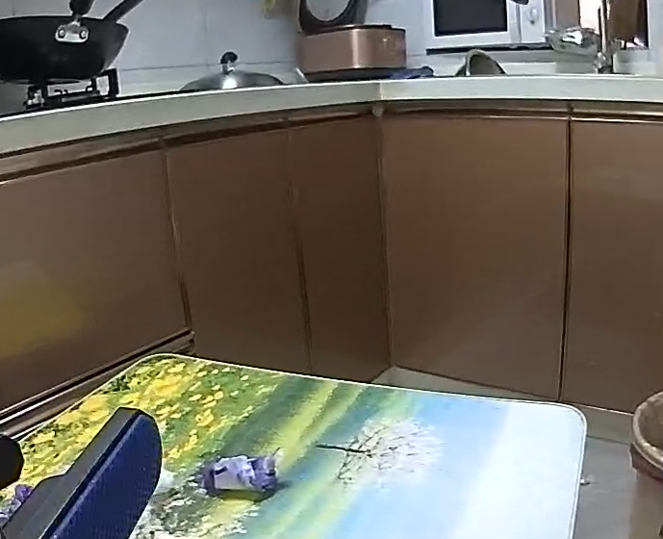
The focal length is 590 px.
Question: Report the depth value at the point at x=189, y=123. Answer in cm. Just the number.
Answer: 92

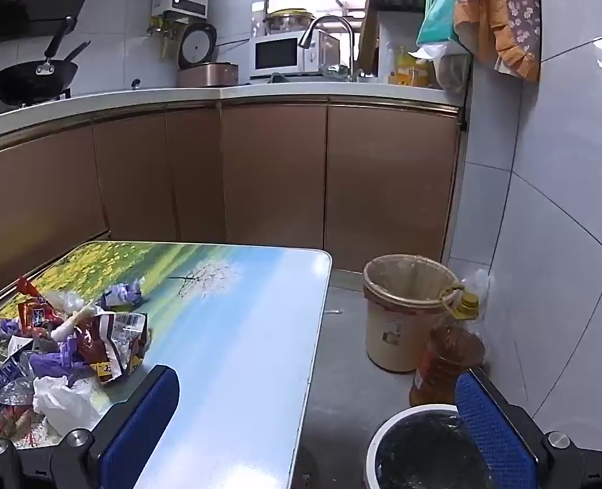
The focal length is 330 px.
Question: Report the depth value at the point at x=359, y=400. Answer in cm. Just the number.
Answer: 80

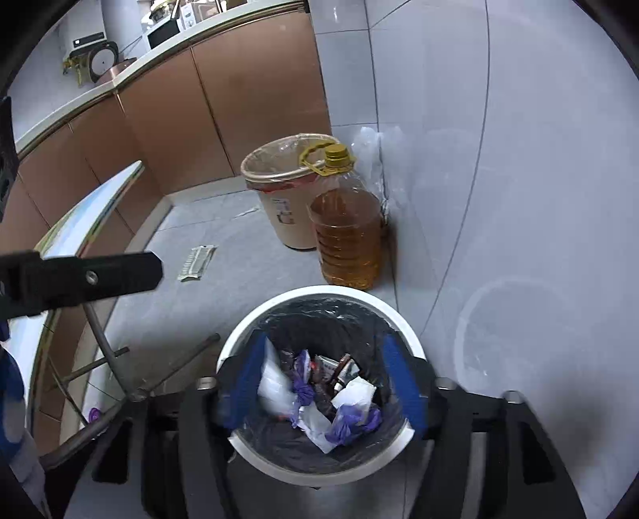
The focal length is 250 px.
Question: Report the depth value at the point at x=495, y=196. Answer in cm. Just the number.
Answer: 12

